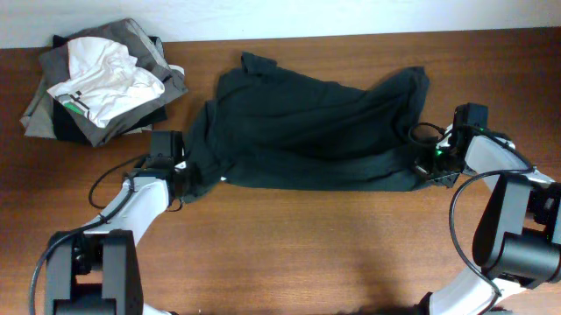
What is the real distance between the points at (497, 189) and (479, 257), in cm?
9.2
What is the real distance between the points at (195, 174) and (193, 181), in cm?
1.5
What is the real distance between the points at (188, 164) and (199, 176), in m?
0.033
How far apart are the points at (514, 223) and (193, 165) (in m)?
0.592
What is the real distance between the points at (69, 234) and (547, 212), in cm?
59.5
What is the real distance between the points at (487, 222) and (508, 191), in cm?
5.2
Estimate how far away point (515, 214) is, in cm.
48.6
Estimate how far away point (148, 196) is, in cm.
58.8
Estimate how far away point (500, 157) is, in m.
0.586
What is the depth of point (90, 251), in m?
0.483
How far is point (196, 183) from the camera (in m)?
0.842
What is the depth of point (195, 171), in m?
0.843
